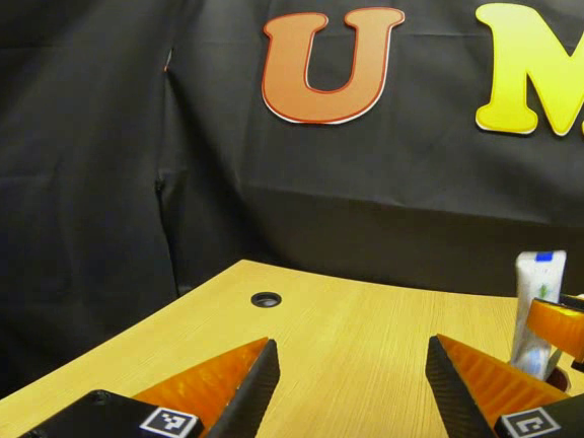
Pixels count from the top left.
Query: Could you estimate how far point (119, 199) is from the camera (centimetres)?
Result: Close to 59.6 centimetres.
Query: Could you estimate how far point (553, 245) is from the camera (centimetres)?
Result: Close to 39.4 centimetres.
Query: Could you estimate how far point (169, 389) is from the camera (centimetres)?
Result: Close to 9.8 centimetres.
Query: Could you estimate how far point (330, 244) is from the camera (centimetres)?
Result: Close to 56.9 centimetres.
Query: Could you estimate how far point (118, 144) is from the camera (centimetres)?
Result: Close to 57.8 centimetres.
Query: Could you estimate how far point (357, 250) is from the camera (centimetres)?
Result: Close to 54.9 centimetres.
